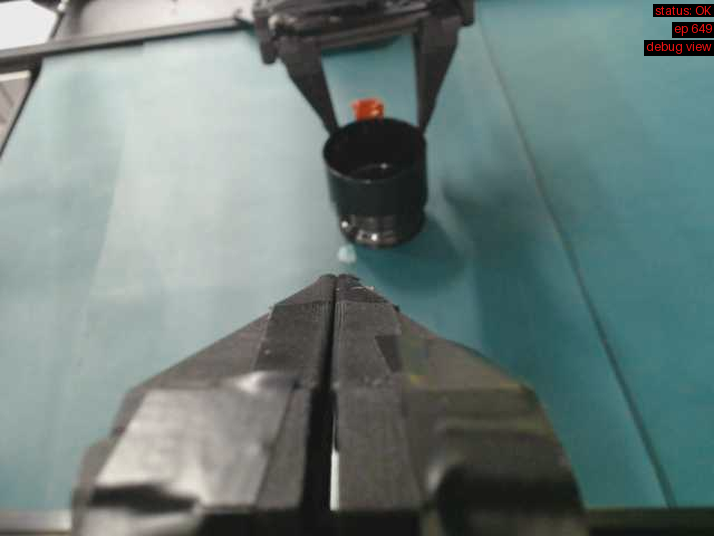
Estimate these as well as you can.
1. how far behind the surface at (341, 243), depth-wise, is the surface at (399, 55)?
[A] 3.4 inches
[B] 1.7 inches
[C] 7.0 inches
[C] 7.0 inches
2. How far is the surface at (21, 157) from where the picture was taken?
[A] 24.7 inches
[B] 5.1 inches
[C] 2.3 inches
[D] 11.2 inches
[A] 24.7 inches
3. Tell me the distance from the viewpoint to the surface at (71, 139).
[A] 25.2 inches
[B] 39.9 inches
[A] 25.2 inches
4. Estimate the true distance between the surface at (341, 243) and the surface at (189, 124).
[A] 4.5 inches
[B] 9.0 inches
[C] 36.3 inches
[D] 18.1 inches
[B] 9.0 inches
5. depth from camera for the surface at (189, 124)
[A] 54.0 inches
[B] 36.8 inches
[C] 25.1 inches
[C] 25.1 inches
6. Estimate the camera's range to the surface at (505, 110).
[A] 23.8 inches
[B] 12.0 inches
[A] 23.8 inches
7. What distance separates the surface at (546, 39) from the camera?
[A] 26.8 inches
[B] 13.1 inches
[A] 26.8 inches
